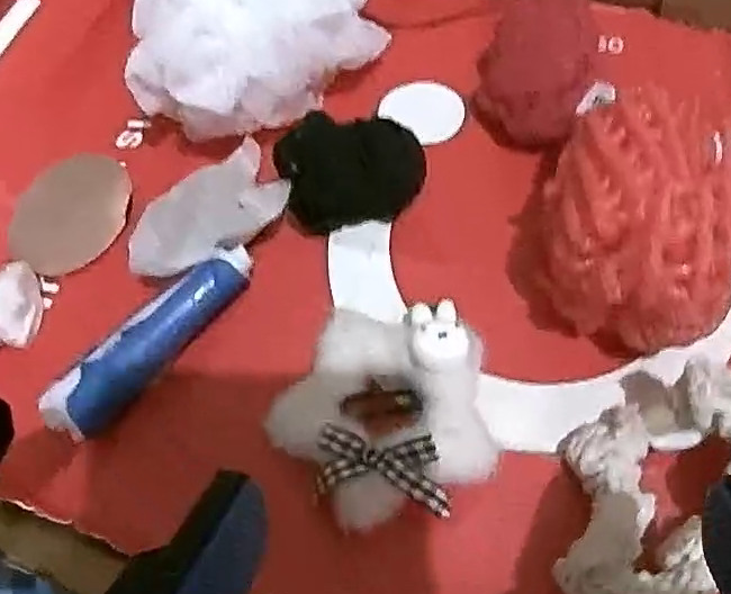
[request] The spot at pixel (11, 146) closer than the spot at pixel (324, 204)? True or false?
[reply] False
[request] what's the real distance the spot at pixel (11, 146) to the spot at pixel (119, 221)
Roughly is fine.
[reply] Approx. 0.07 meters
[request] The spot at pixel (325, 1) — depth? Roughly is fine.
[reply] Approx. 0.22 meters
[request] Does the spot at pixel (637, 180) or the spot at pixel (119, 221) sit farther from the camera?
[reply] The spot at pixel (119, 221)
